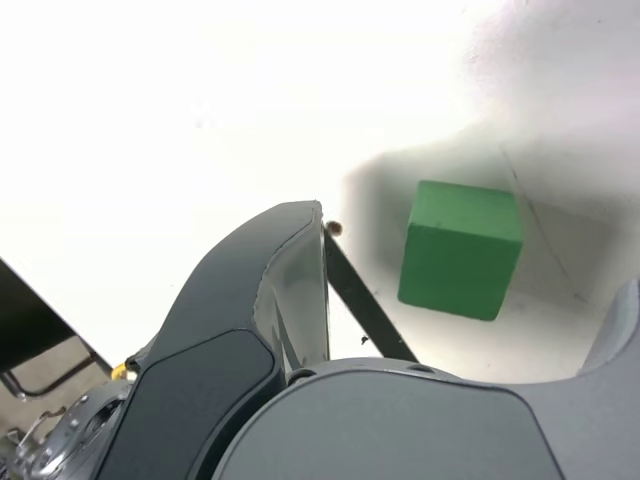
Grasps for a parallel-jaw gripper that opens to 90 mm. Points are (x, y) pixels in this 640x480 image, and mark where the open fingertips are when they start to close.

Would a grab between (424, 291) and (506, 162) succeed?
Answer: Yes

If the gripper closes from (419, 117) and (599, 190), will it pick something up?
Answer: No

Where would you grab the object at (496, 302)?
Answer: [[389, 222], [533, 247]]

